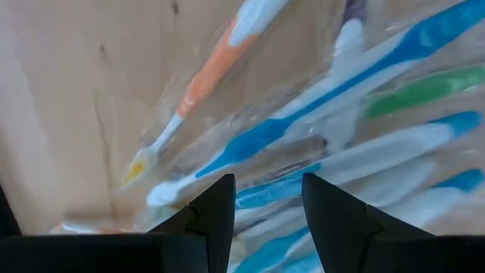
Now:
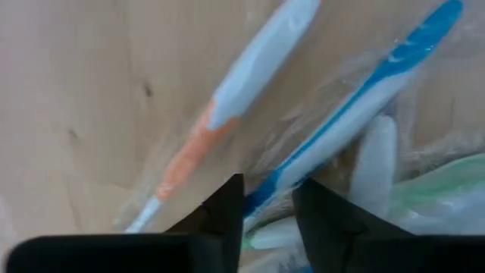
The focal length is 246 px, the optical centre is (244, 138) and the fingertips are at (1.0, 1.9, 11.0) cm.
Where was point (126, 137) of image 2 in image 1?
[152, 54]
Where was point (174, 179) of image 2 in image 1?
[196, 94]
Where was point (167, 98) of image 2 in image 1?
[192, 17]
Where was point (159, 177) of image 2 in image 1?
[182, 93]
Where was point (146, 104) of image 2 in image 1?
[173, 22]
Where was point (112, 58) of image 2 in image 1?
out of view
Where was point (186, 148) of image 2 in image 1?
[208, 63]
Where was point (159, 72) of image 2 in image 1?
out of view
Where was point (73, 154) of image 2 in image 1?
[102, 69]
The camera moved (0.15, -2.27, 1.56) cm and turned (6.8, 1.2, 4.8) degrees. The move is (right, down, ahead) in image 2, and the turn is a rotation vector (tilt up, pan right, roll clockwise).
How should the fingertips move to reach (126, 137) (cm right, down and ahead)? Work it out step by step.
In image 1: (152, 54)
Lens distortion: small
Corrected for the turn = (152, 54) rotated by (-6.8, -1.2, -4.8) degrees = (144, 93)
Shift in y = 93 - 137 = -44 px
Pixels from centre = 93 - 138 = -45 px
Depth = (focal length * move down - pixels from centre * move ahead) / shift = (246 * (-2.27) - (-45) * 1.56) / (-44) = (-558.42 - (-70.2)) / (-44) = -488.22 / (-44) = 11.1 cm
Right of the camera = (x - centre x) * depth / focal length = (126 - 244) * 11.1 / 246 = -5.3 cm
Down from the camera = (y - centre y) * depth / focal length = (137 - 138) * 11.1 / 246 = 0.0 cm
From the fingertips = (right, down, depth) - fingertips = (-5.3, 0.0, 11.1) - (1.0, 1.9, 11.0) = (-6.3, -1.9, 0.1) cm
If I closed now, would that point be between the fingertips? no
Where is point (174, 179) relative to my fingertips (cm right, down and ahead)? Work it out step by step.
In image 1: (196, 94)
Lens distortion: small
Corrected for the turn = (196, 94) rotated by (-6.8, -1.2, -4.8) degrees = (189, 128)
Shift in y = 128 - 179 = -51 px
Pixels from centre = 128 - 138 = -10 px
Depth = (focal length * move down - pixels from centre * move ahead) / shift = (246 * (-2.27) - (-10) * 1.56) / (-51) = (-558.42 - (-15.6)) / (-51) = -542.82 / (-51) = 10.6 cm
Right of the camera = (x - centre x) * depth / focal length = (174 - 244) * 10.6 / 246 = -3.0 cm
Down from the camera = (y - centre y) * depth / focal length = (179 - 138) * 10.6 / 246 = 1.8 cm
From the fingertips = (right, down, depth) - fingertips = (-3.0, 1.8, 10.6) - (1.0, 1.9, 11.0) = (-4.0, -0.1, -0.4) cm
If I closed now, would that point be between the fingertips? maybe
